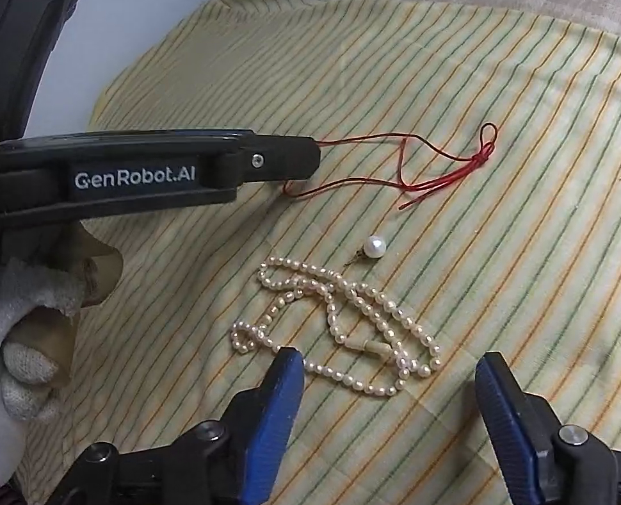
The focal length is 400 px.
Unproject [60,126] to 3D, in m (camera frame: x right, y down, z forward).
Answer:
(-0.270, -0.128, 0.339)

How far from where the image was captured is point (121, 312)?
0.216 meters

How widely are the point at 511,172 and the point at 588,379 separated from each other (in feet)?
0.284

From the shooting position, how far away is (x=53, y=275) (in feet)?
0.381

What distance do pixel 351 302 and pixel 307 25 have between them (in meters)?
0.204

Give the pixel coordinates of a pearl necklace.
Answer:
(355, 327)

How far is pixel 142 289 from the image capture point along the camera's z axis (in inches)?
8.40

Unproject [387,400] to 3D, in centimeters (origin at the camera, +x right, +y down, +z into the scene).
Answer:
(2.6, 5.3, 13.1)

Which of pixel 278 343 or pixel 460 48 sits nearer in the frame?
pixel 278 343

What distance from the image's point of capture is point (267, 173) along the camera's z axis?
0.156 meters

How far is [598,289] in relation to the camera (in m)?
0.109

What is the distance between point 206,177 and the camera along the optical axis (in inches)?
4.36

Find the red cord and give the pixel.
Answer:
[432, 166]

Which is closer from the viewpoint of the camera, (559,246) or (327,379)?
(559,246)

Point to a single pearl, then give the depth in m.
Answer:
(376,247), 0.153 m

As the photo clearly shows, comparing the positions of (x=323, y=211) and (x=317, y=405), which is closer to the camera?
(x=317, y=405)

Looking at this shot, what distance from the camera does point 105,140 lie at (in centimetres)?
8.7

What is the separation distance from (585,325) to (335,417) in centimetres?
9.5

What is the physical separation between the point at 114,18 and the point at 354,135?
0.326 m

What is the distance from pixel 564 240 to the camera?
0.122 metres
